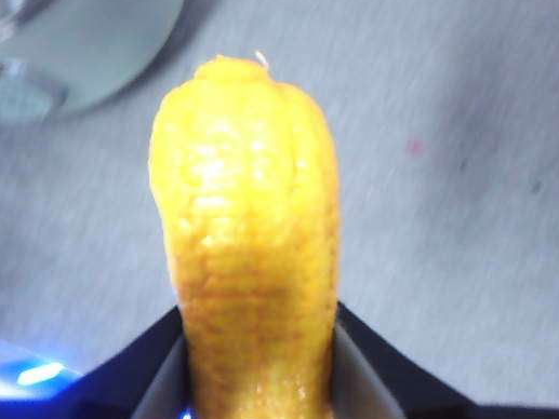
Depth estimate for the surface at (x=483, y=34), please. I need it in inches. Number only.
14.7
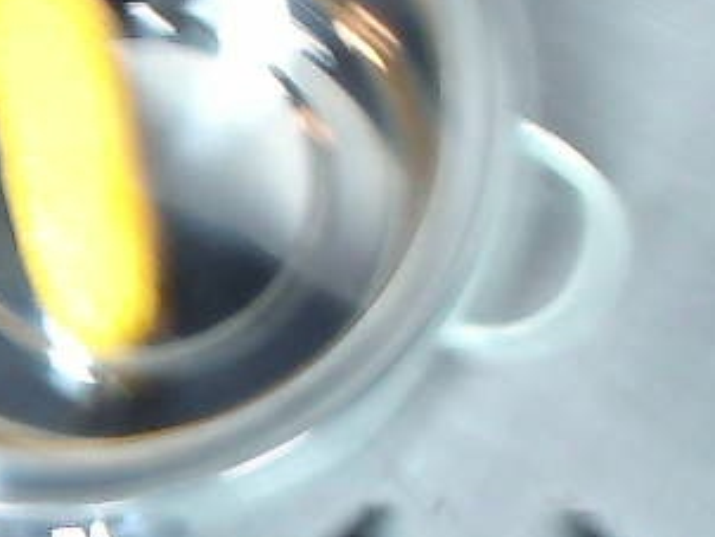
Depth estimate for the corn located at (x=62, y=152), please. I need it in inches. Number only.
13.0
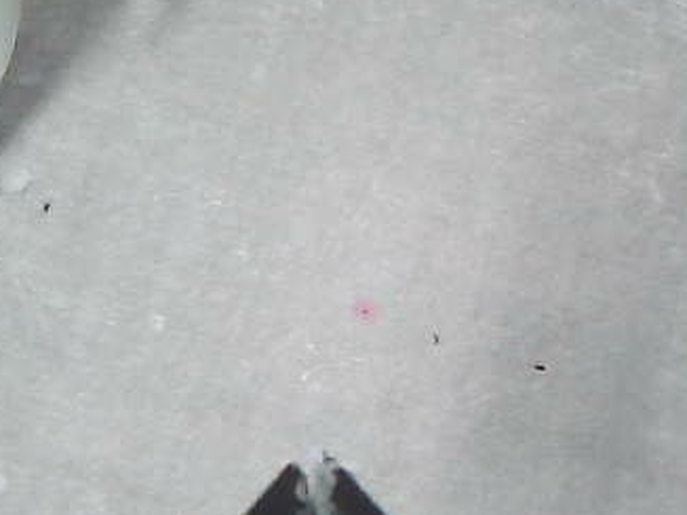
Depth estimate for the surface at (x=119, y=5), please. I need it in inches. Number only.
19.9
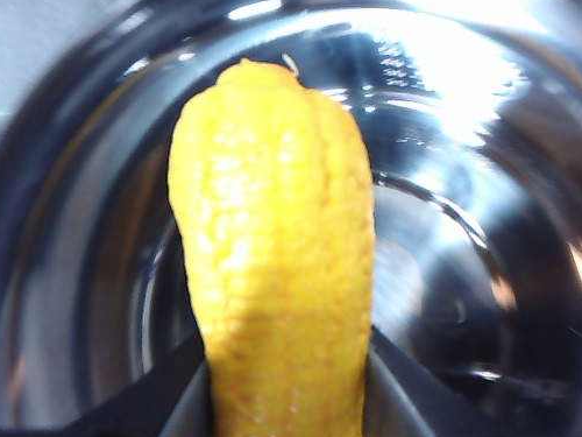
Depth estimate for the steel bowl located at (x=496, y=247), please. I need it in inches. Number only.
8.4
